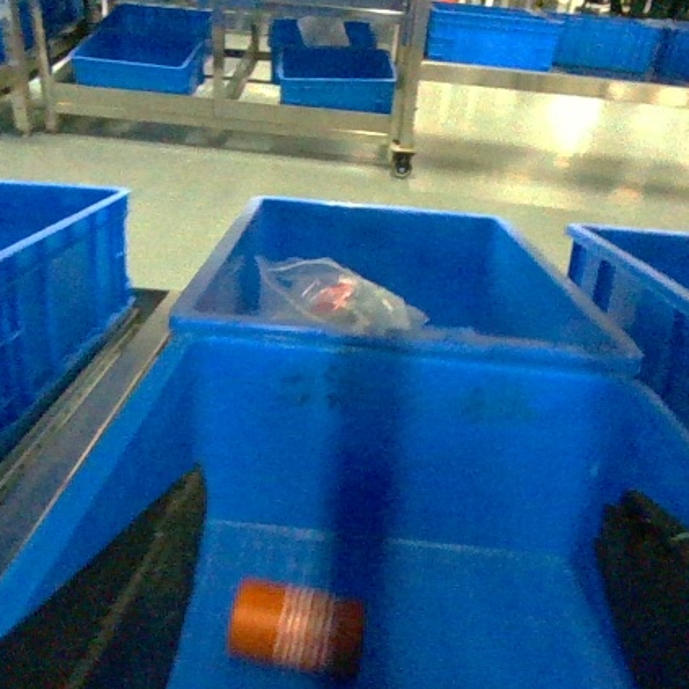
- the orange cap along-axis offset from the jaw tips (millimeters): 180
